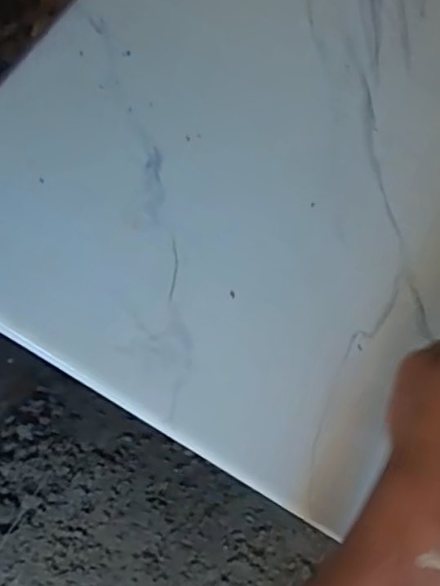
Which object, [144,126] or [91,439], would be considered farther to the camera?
[91,439]

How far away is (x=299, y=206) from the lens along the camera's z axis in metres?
0.300

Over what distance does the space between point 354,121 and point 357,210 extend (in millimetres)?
53

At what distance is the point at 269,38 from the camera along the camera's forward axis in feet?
0.935

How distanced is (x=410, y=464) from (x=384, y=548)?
0.037 metres

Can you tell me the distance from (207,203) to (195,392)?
0.079m

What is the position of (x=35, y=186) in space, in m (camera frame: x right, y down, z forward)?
(-0.058, -0.035, 0.208)

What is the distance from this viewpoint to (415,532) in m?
0.247

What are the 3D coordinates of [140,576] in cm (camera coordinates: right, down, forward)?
(-6.3, 24.1, 54.0)

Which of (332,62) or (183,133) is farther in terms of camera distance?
(332,62)

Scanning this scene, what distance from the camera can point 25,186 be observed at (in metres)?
0.205

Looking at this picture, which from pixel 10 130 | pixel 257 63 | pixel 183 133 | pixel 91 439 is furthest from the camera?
pixel 91 439

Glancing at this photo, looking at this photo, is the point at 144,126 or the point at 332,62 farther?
the point at 332,62

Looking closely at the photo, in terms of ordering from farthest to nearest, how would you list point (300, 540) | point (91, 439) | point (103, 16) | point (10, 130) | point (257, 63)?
point (91, 439)
point (300, 540)
point (257, 63)
point (103, 16)
point (10, 130)

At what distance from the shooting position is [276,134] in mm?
288

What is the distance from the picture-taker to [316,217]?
1.013ft

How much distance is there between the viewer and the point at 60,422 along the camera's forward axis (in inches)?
24.09

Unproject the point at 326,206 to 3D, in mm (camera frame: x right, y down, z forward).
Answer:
(58, -47, 314)

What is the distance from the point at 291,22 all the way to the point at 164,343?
17.5cm

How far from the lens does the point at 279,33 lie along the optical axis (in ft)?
0.951

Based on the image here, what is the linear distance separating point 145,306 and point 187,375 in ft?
0.116

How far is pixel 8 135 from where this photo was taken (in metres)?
0.201

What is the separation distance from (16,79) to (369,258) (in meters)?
0.212
